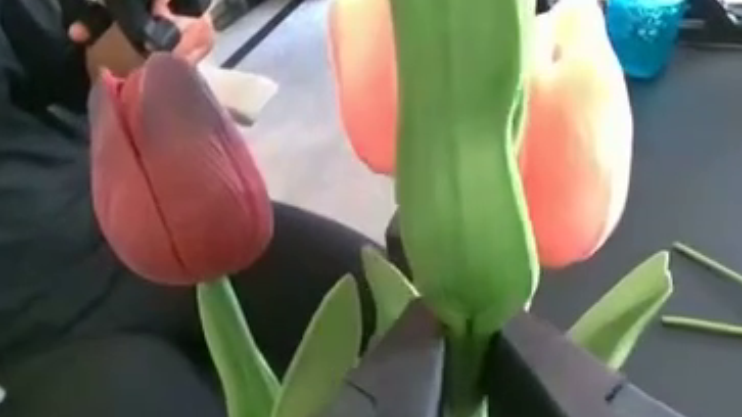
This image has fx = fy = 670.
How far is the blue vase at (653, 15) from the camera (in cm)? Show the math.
Actual span: about 7.9 cm
Edges: (607, 1), (679, 23)
Span in pixels = sqrt((679 - 607)^2 + (23 - 1)^2) = 75 px
Distance = focal length * actual span / span in pixels = 670 * 7.9 / 75 = 70.6 cm
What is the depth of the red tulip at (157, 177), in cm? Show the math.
Actual span: about 3.1 cm
Edges: (95, 204), (244, 142)
Span in pixels = sqrt((244 - 95)^2 + (204 - 142)^2) = 161 px
Distance = focal length * actual span / span in pixels = 670 * 3.1 / 161 = 12.9 cm
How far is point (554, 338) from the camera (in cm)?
8.7
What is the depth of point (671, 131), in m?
0.656
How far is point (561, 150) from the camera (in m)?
0.125
